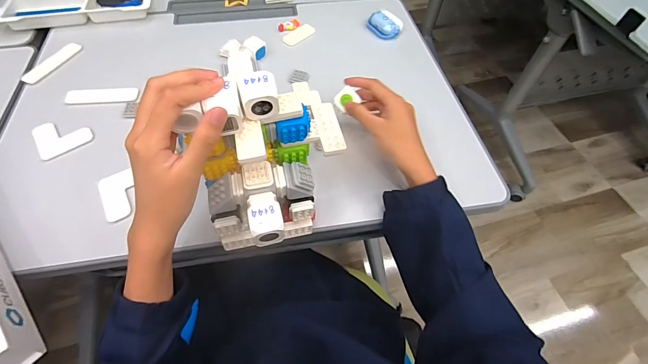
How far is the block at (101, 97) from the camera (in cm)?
55.2
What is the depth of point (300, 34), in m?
0.65
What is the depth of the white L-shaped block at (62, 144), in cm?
49.2
